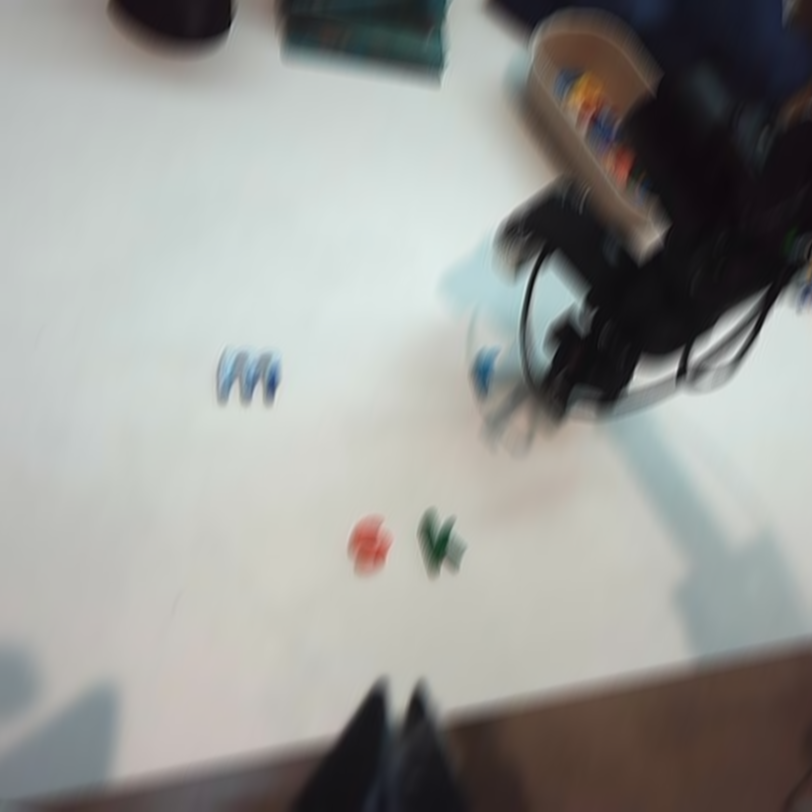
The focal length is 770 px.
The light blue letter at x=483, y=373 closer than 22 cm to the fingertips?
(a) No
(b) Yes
a
